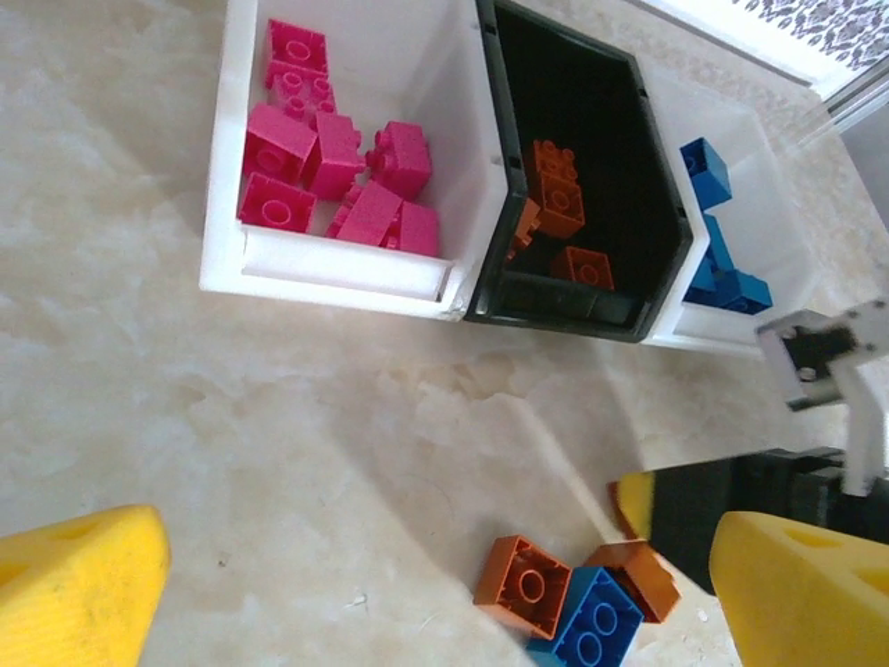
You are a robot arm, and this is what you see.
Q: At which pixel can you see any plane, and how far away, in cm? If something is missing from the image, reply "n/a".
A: n/a
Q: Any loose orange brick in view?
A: yes
